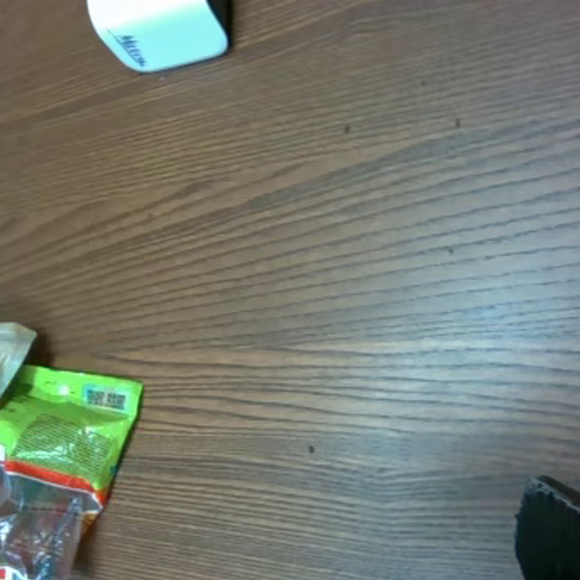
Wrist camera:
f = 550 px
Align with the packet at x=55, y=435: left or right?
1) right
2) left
2) left
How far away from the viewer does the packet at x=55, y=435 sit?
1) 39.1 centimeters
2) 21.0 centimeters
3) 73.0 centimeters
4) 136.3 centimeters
1) 39.1 centimeters
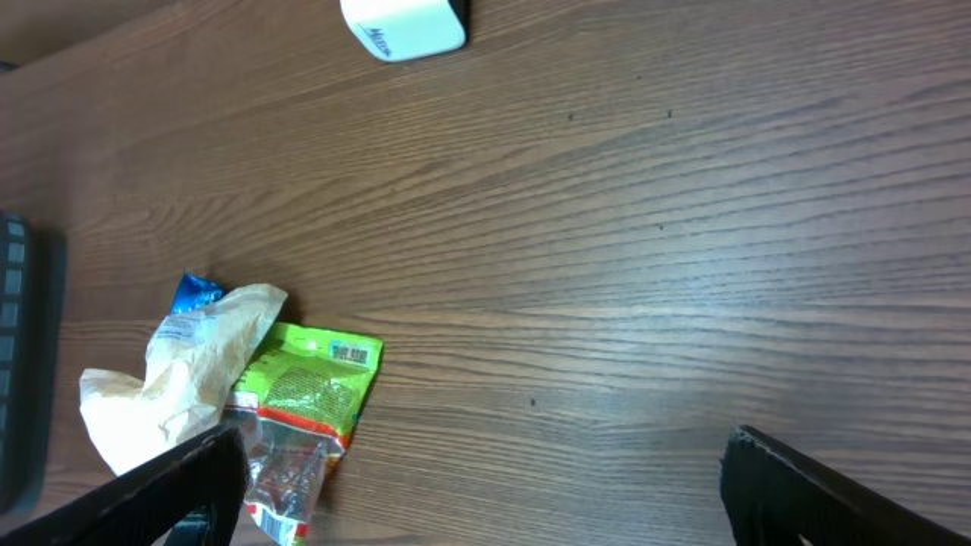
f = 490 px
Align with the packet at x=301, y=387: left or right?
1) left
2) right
1) left
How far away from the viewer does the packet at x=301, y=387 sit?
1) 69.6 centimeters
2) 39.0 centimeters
2) 39.0 centimeters
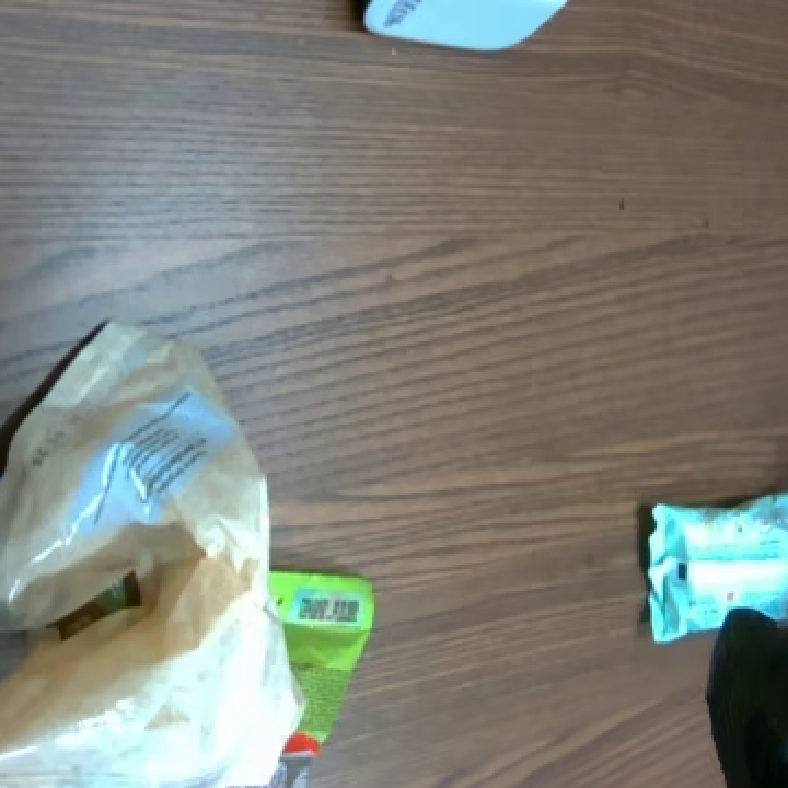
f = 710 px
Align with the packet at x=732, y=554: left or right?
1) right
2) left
1) right
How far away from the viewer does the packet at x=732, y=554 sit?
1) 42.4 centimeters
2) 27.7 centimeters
1) 42.4 centimeters
